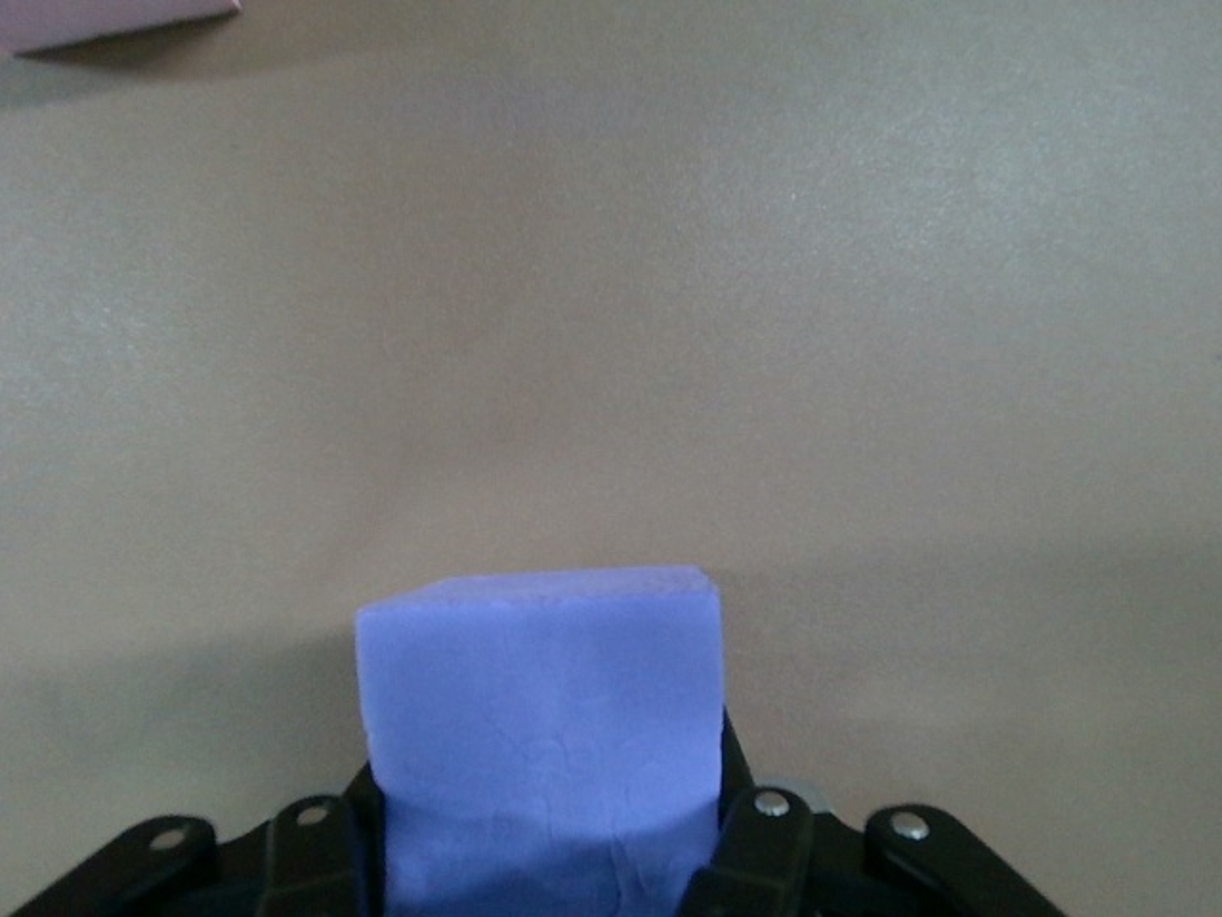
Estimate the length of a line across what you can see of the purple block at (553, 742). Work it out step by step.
Real size ≈ 5.6 cm
Endpoints: (369, 742), (718, 742)
Apparent size = 718 - 369 = 349 px
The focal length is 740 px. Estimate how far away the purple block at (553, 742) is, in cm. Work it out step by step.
Distance = focal length * real size / apparent size = 740 * 5.6 / 349 = 11.9 cm
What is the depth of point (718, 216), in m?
0.185
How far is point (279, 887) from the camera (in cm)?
9.0
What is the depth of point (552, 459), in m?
0.187
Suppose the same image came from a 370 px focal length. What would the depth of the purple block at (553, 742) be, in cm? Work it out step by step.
Distance = focal length * real size / apparent size = 370 * 5.6 / 349 = 5.9 cm
